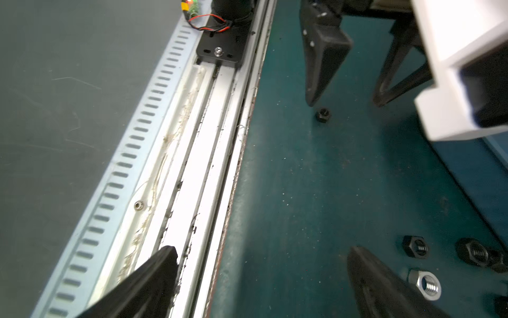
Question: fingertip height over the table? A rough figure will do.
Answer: Approximately 11cm.

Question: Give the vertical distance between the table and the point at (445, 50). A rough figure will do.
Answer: Approximately 15cm.

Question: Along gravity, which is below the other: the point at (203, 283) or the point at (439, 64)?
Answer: The point at (203, 283).

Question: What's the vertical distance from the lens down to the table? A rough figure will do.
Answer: Approximately 21cm.

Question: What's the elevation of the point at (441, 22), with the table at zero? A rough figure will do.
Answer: Approximately 16cm.

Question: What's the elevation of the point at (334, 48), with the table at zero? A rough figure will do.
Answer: Approximately 12cm.

